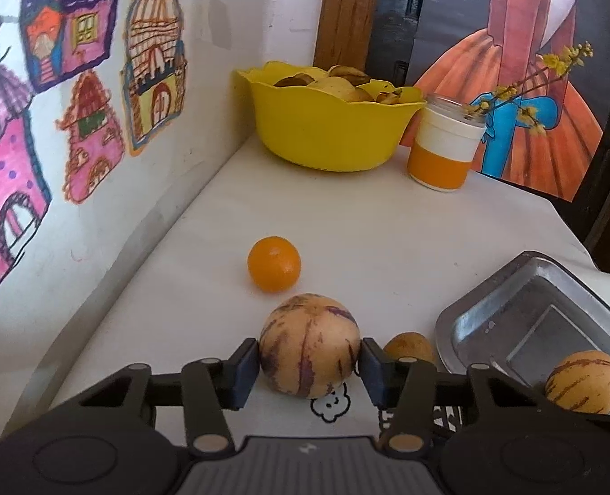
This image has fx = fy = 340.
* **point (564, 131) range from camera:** 62 cm
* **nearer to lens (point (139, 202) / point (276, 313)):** Point (276, 313)
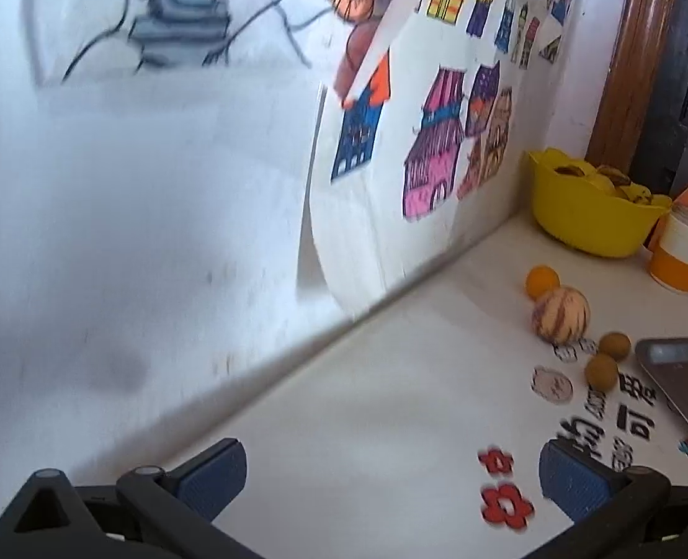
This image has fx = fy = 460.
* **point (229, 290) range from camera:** 20 cm
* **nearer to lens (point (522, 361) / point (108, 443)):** Point (108, 443)
